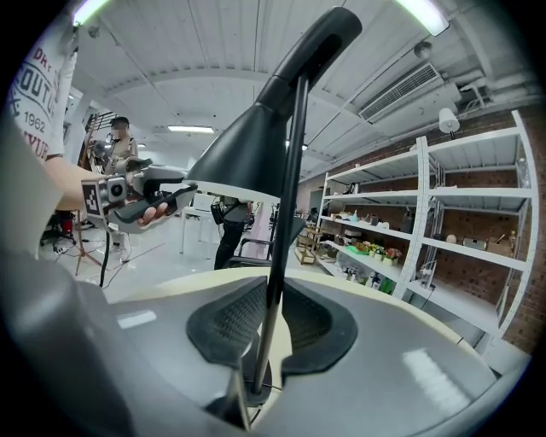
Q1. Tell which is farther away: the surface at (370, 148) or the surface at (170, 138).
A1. The surface at (170, 138)

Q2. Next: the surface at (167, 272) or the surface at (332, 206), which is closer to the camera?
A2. The surface at (167, 272)

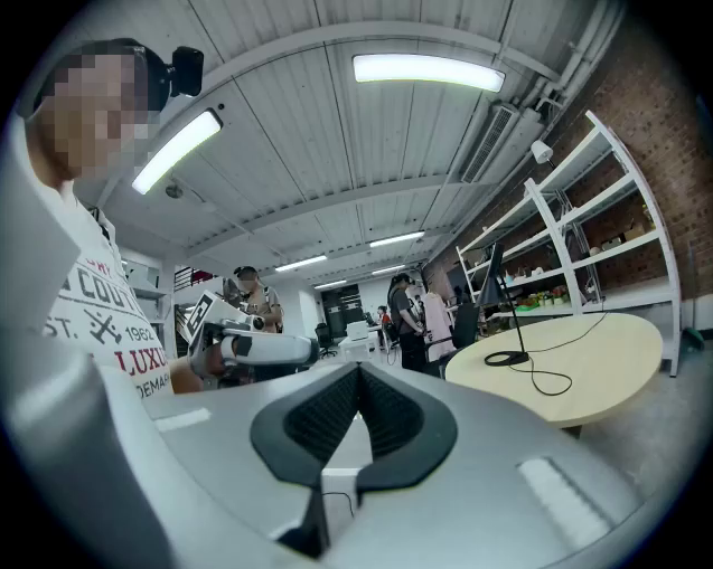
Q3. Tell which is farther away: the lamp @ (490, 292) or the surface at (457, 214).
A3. The surface at (457, 214)

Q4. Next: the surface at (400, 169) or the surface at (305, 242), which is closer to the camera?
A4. The surface at (400, 169)

